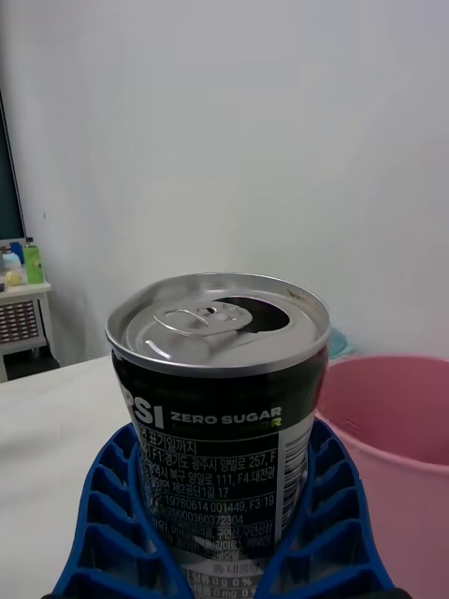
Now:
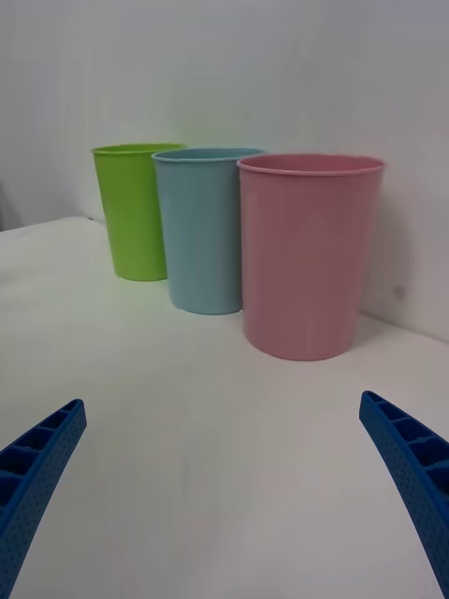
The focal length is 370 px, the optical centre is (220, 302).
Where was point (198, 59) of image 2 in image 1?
[267, 219]
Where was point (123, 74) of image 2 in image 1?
[191, 225]
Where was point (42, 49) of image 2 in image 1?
[125, 197]
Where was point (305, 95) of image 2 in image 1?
[402, 274]
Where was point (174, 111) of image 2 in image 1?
[240, 268]
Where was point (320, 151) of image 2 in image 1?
[427, 345]
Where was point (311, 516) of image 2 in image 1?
out of view
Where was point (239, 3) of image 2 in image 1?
[313, 168]
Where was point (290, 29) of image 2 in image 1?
[378, 198]
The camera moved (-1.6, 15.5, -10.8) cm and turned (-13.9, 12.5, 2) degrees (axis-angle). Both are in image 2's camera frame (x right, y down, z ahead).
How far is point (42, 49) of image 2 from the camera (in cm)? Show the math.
Match in image 1: (125, 197)
Lens distortion: too large to triangulate
Estimated depth ≈ 93.4 cm
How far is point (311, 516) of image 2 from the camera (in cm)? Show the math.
Match in image 1: out of view, so can't triangulate
Estimated depth ≈ 27.6 cm
